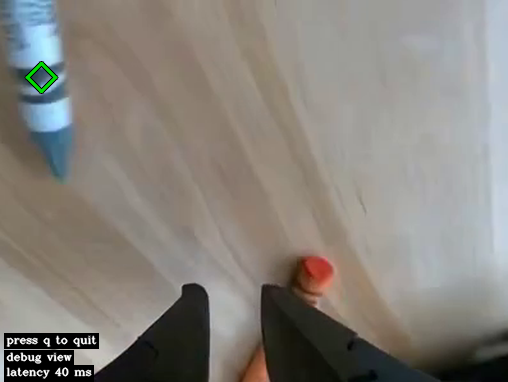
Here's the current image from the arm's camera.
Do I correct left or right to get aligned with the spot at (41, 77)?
left

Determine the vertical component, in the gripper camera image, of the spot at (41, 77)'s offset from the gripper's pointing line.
up by 5.5 centimeters

